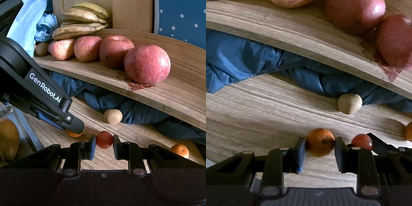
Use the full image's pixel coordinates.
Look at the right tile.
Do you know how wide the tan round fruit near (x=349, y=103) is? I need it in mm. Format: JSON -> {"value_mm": 31}
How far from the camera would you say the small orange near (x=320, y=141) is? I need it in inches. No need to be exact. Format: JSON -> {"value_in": 6}
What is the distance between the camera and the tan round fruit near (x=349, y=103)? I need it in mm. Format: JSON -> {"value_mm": 201}
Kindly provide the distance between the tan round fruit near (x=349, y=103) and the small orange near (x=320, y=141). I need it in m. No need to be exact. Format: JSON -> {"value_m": 0.07}
